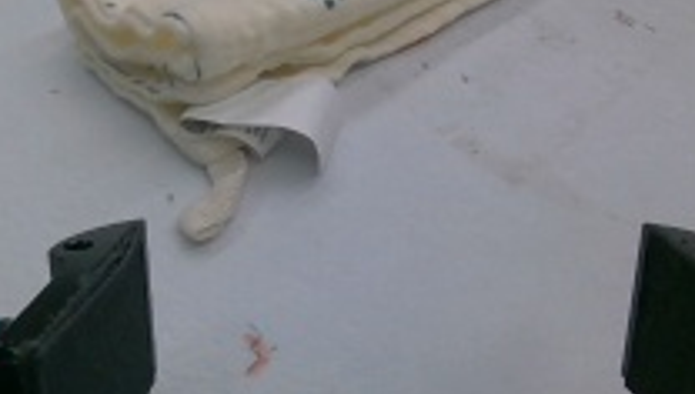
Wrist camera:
### Where in the image can you see the white tag? If something is missing from the image, reply "NOT_FOUND".
(272,131)

### Given 50 centimeters, is the spot at (178,212) nearer the camera than that?
Yes.

